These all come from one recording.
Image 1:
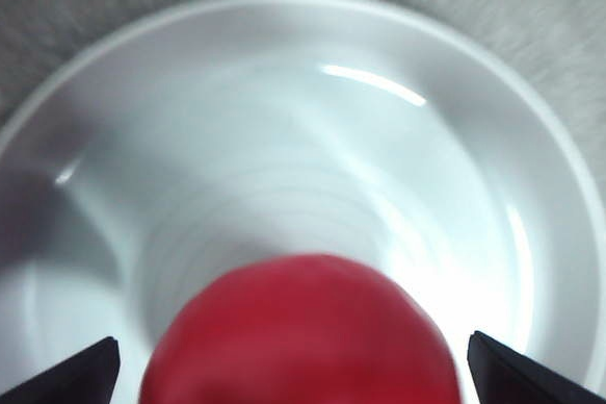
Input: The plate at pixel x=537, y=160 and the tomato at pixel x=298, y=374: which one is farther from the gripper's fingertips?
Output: the plate
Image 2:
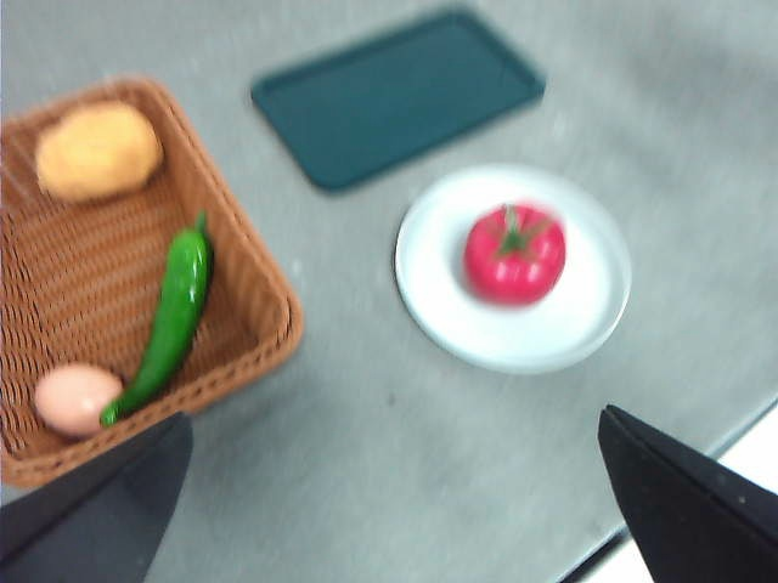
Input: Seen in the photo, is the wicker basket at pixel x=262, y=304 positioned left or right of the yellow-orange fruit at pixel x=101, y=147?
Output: right
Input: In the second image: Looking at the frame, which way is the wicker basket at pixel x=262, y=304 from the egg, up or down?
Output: up
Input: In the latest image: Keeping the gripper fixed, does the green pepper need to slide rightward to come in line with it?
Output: yes
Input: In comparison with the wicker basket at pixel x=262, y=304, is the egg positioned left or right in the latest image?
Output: left
